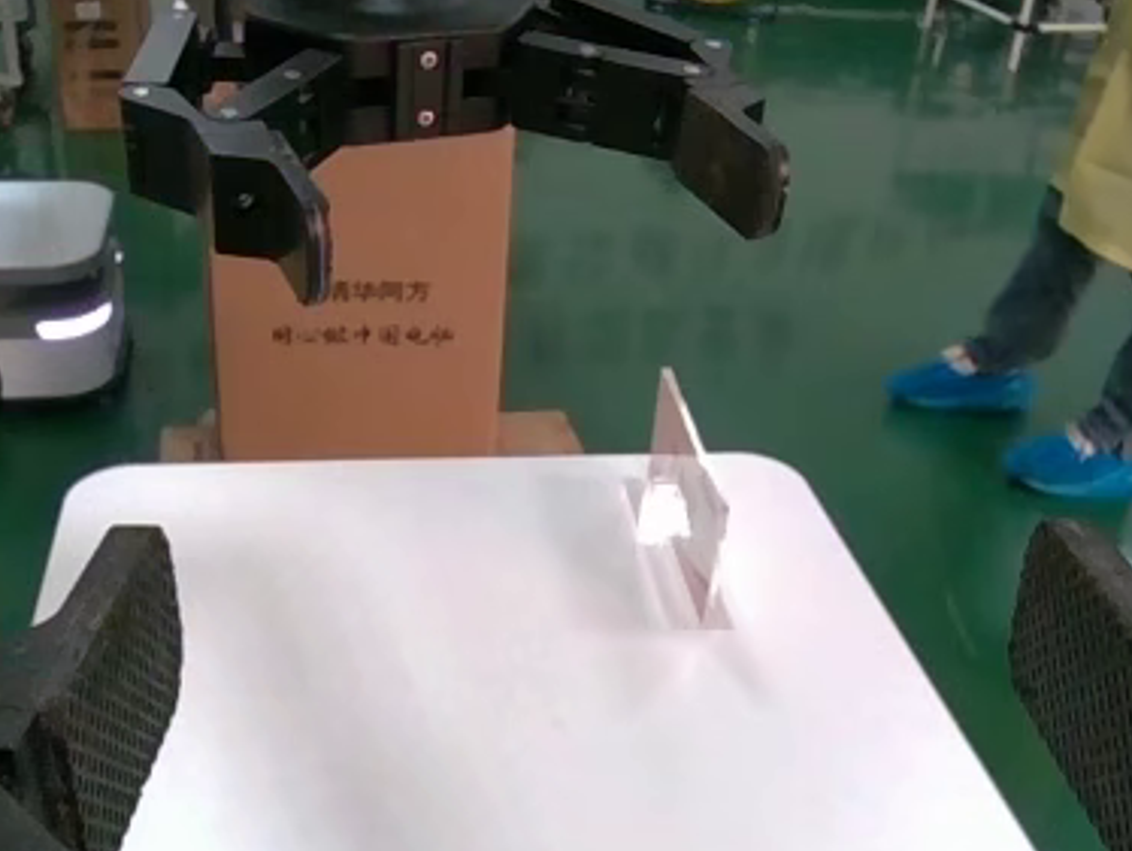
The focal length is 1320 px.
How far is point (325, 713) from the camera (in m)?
0.80
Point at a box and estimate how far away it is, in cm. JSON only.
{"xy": [364, 377], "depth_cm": 165.3}
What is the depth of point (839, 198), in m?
3.40
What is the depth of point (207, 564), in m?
0.93
